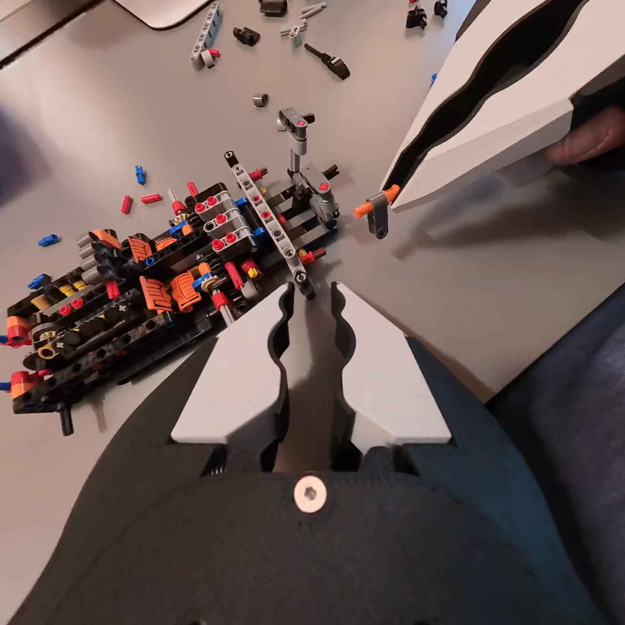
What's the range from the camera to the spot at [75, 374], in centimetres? It's 14.6 cm away.
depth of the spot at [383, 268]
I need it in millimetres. Roughly 166 mm.
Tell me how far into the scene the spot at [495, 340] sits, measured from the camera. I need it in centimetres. Roughly 14.4 cm from the viewpoint.
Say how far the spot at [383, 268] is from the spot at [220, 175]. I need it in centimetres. About 15.0 cm, straight-line.
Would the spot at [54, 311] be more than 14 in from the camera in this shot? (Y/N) N
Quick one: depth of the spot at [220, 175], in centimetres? Depth: 21.0 cm.
